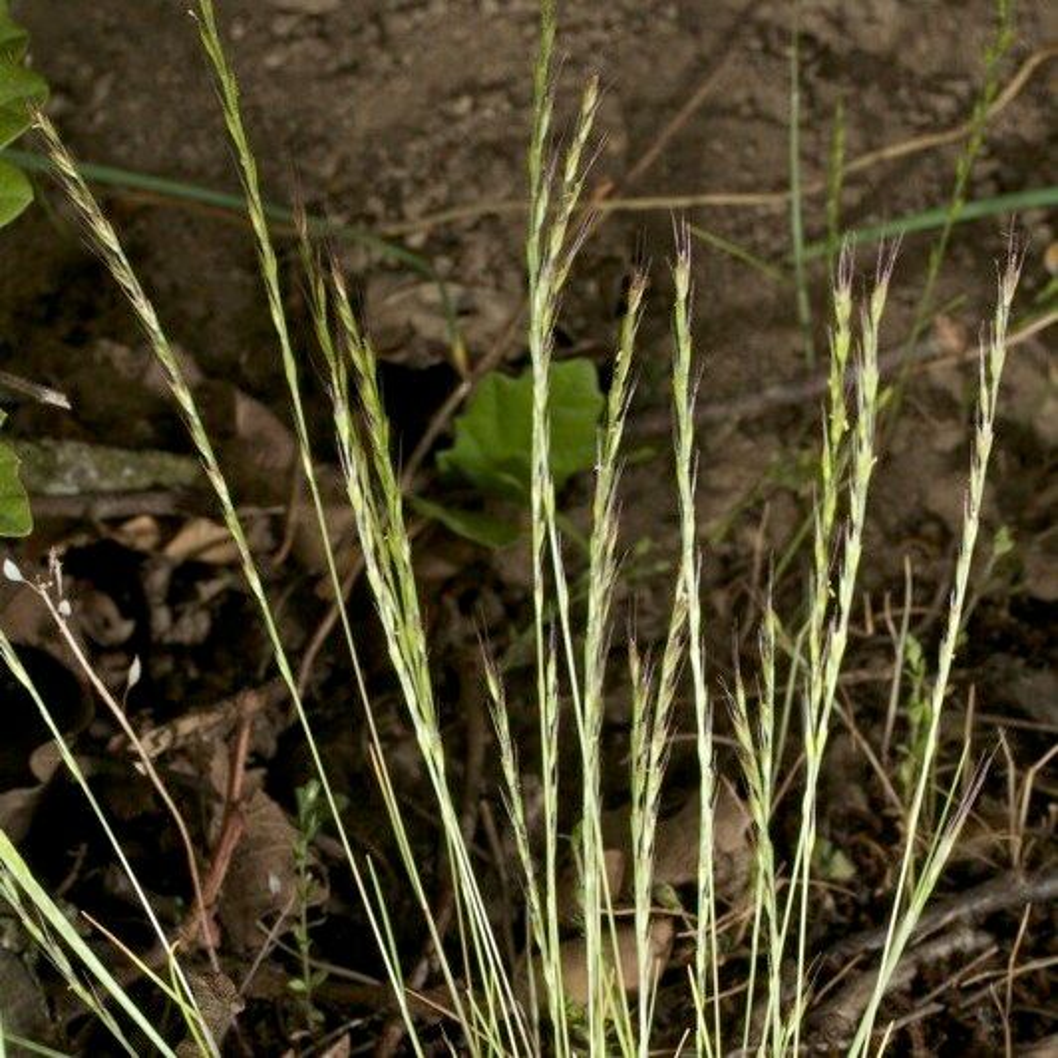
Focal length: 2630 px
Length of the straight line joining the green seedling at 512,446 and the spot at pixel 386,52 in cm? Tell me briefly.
8.5 centimeters or so.
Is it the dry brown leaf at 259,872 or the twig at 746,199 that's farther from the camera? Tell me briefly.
The twig.
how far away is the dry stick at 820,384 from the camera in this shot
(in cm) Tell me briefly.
I'd estimate 42.1 centimeters.
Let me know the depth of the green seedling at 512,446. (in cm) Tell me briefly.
Approximately 40.7 centimeters.
